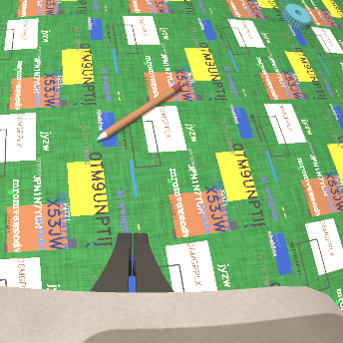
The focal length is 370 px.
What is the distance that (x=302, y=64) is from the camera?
1.672 feet

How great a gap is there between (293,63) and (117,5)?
10.66 inches

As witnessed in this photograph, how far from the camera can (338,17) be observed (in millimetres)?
603

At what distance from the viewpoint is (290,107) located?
46.3cm

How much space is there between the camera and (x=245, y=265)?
35.3 centimetres

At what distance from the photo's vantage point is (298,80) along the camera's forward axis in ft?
1.61

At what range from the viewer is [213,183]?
38.7 cm

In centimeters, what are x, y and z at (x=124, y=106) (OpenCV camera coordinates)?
(-5.3, -7.4, 40.6)

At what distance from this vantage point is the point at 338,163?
43.8 centimetres

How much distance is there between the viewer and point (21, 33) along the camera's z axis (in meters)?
0.43

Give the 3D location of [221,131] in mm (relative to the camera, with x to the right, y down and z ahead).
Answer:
(58, -45, 419)

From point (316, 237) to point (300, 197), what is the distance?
0.05m
